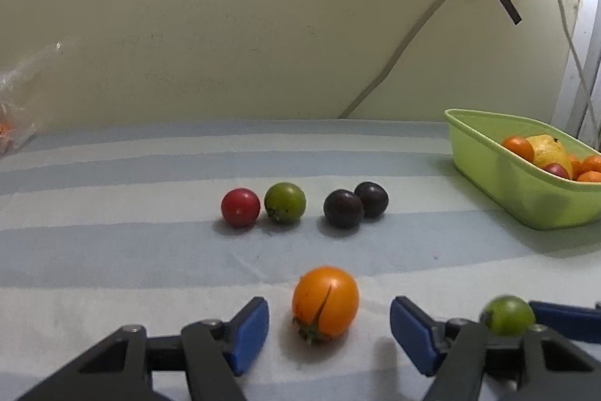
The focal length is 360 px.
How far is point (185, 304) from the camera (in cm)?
16.8
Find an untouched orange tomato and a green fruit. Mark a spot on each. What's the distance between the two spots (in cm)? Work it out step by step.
Untouched orange tomato: at (324, 302), depth ≈ 14.9 cm
Green fruit: at (284, 200), depth ≈ 22.6 cm
Offset across the image ≈ 5.5 cm
Depth offset = 22.6 − 14.9 = 7.7 cm
Total distance = √(offset across the image² + depth offset²) = √(5.5² + 7.7²) = 9.5 cm
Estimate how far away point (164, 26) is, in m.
0.347
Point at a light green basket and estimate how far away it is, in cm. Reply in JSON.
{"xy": [543, 200], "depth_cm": 24.3}
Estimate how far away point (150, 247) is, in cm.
20.1
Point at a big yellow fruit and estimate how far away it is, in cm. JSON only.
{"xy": [548, 150], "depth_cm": 27.0}
